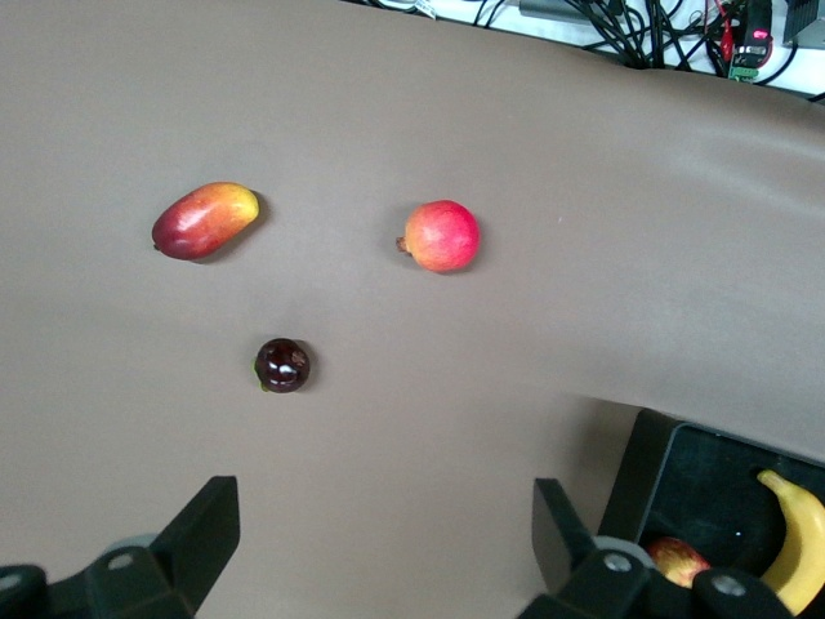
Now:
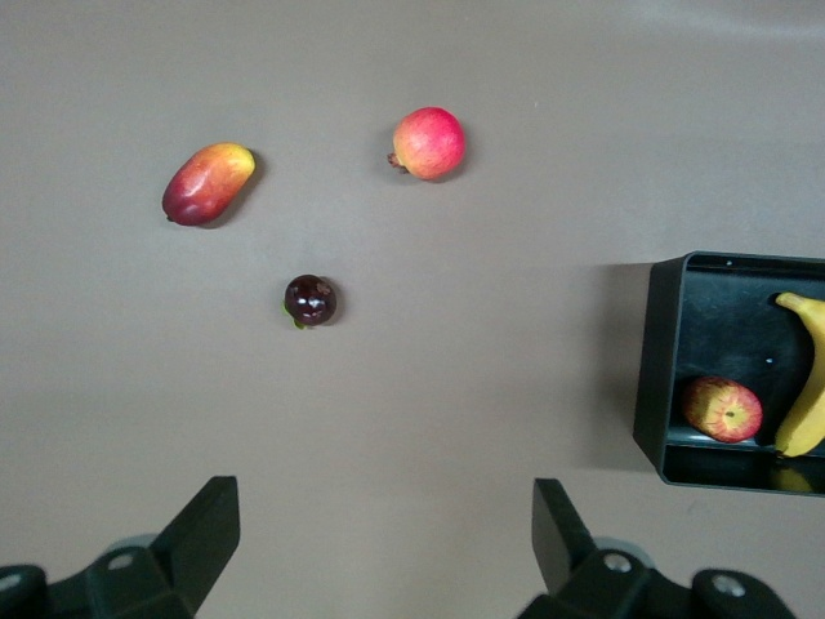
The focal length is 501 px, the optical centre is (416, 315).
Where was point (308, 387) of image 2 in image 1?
[260, 450]
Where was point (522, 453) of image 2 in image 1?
[465, 569]
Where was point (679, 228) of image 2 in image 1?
[676, 379]
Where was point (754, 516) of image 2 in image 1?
out of view
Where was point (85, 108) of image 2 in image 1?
[99, 110]
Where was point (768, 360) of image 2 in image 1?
[737, 533]
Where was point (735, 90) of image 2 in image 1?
[761, 255]
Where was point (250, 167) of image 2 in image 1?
[253, 214]
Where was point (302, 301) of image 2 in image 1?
[273, 366]
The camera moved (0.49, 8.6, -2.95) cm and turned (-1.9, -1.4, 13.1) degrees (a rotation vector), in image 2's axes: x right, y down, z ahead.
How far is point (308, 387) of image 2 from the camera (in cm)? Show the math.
Match in image 1: (260, 450)
Lens distortion: small
Corrected for the turn = (260, 450) rotated by (1.9, 1.4, -13.1) degrees = (307, 461)
Parallax in y = 461 - 387 = 74 px
Pixels from centre = 461 - 315 = 146 px
Depth = (focal length * move down - pixels from centre * move ahead) / parallax = (501 * 8.6 - 146 * (-2.95)) / 74 = (4308.6 - (-430.7)) / 74 = 4739.3 / 74 = 64.0 cm
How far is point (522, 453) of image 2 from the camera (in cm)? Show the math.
Match in image 1: (465, 569)
Lens distortion: small
Corrected for the turn = (465, 569) rotated by (1.9, 1.4, -13.1) degrees = (530, 531)
Parallax in y = 531 - 453 = 78 px
Pixels from centre = 531 - 315 = 216 px
Depth = (focal length * move down - pixels from centre * move ahead) / parallax = (501 * 8.6 - 216 * (-2.95)) / 78 = (4308.6 - (-637.2)) / 78 = 4945.8 / 78 = 63.4 cm
